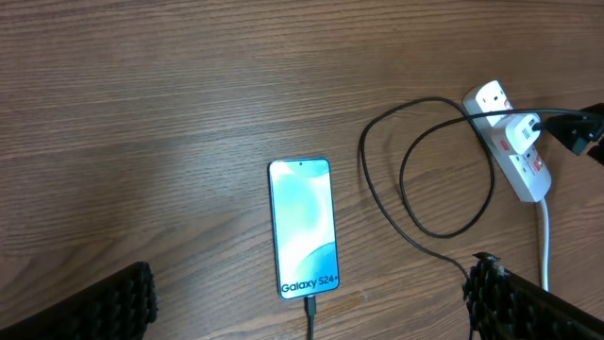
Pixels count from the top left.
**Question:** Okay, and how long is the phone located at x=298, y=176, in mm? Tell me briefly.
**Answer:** 156 mm.

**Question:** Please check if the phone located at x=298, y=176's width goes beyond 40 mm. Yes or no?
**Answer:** yes

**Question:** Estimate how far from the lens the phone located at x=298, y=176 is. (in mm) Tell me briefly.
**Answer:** It's about 359 mm away.

